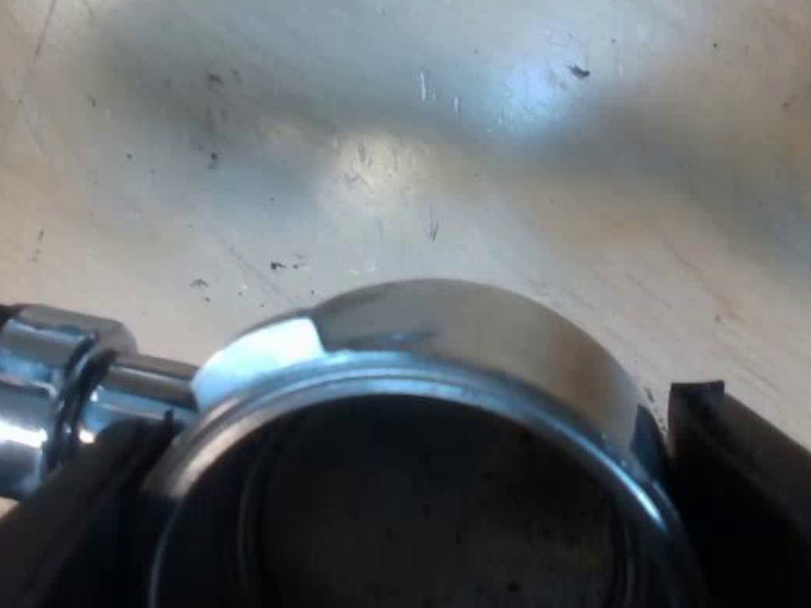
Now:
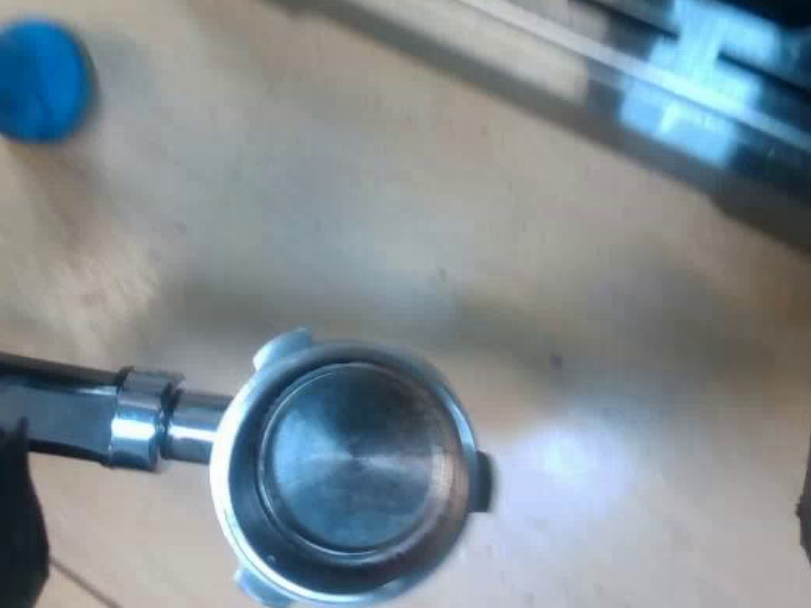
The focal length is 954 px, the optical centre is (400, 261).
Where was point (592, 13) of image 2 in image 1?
out of view
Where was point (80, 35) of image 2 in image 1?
out of view
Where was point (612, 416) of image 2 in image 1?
[646, 174]
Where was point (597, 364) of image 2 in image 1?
[631, 102]
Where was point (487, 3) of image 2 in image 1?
out of view
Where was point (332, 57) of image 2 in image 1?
out of view
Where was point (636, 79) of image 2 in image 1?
out of view
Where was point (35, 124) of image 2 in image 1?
out of view
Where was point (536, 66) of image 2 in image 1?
out of view
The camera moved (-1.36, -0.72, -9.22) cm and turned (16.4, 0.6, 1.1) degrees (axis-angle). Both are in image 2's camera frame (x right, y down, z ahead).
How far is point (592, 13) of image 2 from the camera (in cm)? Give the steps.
Match in image 1: out of view, so can't triangulate
Depth: about 28.3 cm
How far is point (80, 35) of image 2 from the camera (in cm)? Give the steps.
Match in image 1: out of view, so can't triangulate
Depth: about 39.1 cm
